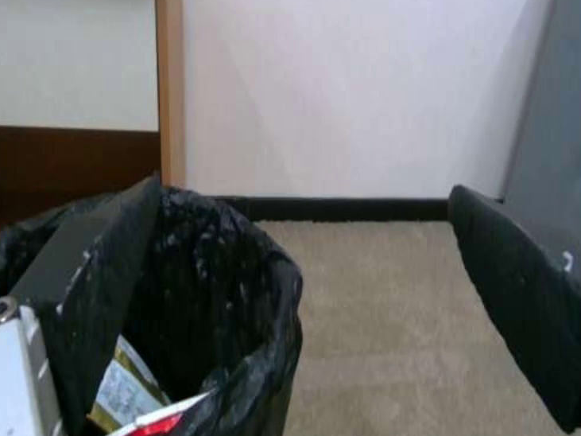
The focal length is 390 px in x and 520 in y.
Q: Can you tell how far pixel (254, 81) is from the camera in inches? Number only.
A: 32.9
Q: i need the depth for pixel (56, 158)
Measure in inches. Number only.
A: 30.2
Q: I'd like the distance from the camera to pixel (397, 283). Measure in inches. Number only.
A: 32.7
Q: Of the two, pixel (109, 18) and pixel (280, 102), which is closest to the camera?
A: pixel (109, 18)
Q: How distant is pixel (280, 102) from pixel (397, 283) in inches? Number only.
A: 15.3
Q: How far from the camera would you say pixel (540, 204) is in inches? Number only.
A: 36.3
